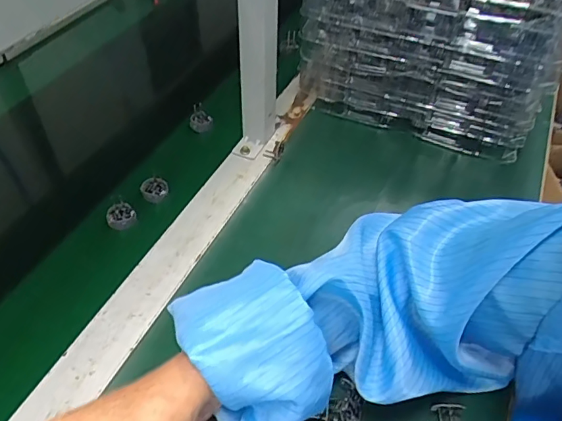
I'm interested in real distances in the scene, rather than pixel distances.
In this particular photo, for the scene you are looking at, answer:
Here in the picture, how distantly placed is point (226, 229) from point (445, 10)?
0.318 metres

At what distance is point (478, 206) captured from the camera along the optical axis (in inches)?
14.42

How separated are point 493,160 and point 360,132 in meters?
0.165

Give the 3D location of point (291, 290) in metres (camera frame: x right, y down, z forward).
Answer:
(0.007, 0.051, 0.314)

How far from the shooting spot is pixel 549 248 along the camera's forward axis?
282 mm

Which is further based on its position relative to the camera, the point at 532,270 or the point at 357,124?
the point at 357,124

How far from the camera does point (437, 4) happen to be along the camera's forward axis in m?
0.520

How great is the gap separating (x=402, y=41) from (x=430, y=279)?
0.297m

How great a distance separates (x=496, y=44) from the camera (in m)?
0.501

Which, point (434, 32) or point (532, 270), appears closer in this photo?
point (532, 270)

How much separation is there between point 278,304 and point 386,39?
0.362 m

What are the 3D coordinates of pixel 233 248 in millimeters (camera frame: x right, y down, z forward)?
(-47, 39, 493)

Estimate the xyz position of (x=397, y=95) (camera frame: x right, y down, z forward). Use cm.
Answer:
(14.0, -13.9, 59.1)

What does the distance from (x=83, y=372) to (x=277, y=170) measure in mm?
292

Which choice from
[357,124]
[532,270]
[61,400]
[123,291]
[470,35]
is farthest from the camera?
[357,124]

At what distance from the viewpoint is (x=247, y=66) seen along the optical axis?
0.527 meters

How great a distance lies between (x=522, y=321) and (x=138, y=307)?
0.310m

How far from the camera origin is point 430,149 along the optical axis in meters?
0.616

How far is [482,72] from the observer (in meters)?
0.528

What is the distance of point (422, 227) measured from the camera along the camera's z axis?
1.202 ft

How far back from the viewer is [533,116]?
543mm

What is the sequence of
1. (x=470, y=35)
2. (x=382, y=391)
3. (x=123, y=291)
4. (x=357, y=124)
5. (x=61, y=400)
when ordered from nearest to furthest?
(x=382, y=391)
(x=61, y=400)
(x=123, y=291)
(x=470, y=35)
(x=357, y=124)

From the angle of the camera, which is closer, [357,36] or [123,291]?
[123,291]
